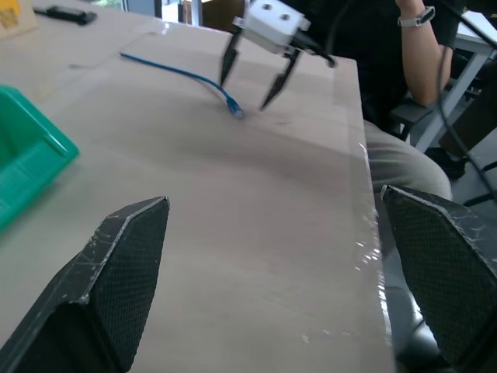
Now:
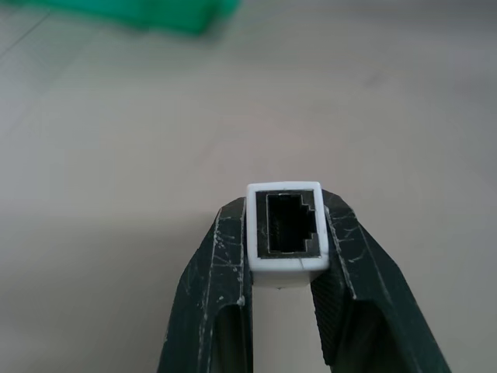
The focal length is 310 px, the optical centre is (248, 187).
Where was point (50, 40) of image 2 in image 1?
out of view
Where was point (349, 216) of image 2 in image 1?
on the gripper
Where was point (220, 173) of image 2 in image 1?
out of view
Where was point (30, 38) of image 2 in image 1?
out of view
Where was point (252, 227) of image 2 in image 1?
moved
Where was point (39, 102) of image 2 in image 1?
out of view
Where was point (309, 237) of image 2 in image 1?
on the gripper
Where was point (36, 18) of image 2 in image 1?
out of view
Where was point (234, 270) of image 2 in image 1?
on the gripper
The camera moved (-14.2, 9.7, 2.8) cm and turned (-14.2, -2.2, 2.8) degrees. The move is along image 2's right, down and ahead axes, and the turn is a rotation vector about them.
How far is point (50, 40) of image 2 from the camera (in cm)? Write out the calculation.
Match in image 1: out of view, so can't triangulate
Estimated depth ≈ 17.9 cm
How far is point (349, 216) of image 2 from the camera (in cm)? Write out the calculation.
Match in image 1: it moves with the camera, so can't triangulate
Estimated depth ≈ 7.5 cm
